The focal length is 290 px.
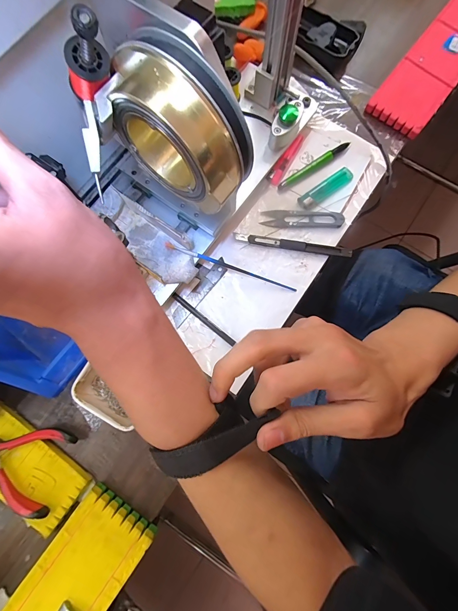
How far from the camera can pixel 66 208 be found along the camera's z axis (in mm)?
136

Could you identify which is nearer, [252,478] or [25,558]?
[252,478]

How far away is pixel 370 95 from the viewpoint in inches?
16.34

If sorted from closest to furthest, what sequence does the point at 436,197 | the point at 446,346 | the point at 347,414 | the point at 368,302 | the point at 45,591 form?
the point at 347,414, the point at 446,346, the point at 45,591, the point at 368,302, the point at 436,197

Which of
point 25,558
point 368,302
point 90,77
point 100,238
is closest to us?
point 100,238

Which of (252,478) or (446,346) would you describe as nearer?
(252,478)

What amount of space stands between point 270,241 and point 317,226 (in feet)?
0.21

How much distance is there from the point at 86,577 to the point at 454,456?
0.36 meters

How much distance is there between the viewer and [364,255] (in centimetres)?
46.2

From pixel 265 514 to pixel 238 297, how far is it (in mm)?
225

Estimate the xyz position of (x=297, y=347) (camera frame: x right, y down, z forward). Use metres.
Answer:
(0.041, 0.025, 0.176)

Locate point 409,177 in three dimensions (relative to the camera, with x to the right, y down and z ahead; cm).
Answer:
(67.0, -47.6, 108.6)

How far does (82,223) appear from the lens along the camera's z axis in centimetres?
14.1

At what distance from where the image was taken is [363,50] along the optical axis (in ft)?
1.42

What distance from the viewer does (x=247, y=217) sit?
0.38m

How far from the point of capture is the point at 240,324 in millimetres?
351

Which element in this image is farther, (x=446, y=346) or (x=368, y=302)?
(x=368, y=302)

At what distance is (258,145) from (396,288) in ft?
0.95

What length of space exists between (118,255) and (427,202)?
128.2 cm

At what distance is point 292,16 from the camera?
295 mm

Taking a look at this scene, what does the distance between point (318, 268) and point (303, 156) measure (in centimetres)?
16.1

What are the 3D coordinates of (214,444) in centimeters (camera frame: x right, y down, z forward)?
(-0.8, 7.9, 16.6)

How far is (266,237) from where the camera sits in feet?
1.22
